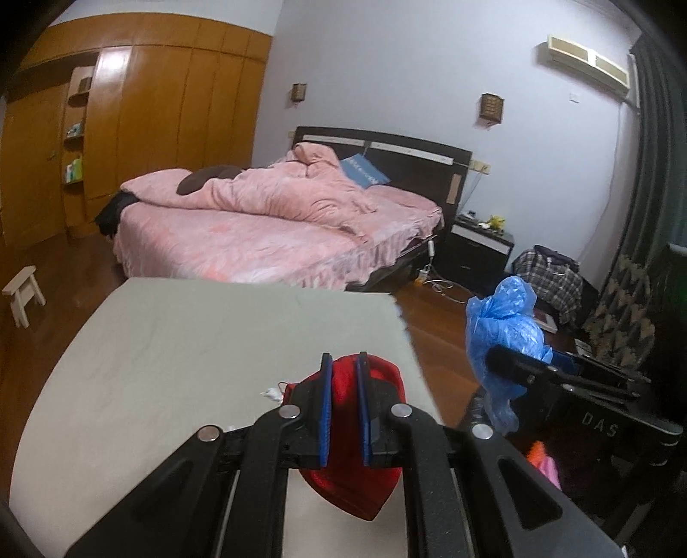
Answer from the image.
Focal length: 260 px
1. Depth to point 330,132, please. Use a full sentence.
Point 330,132 has a depth from the camera of 2.38m.
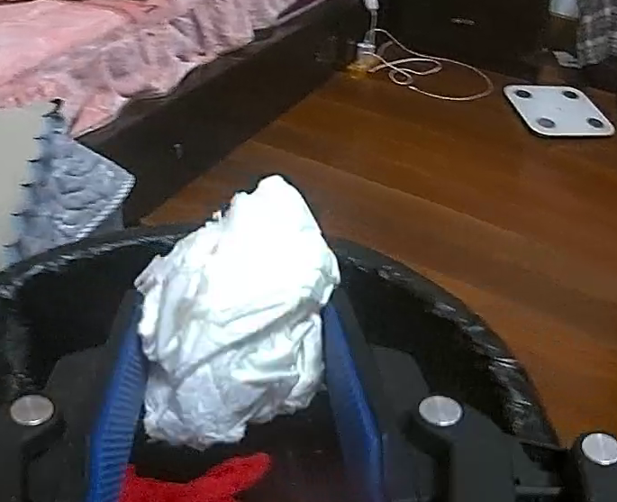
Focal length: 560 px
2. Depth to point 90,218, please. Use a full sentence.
Point 90,218 has a depth from the camera of 0.60m.
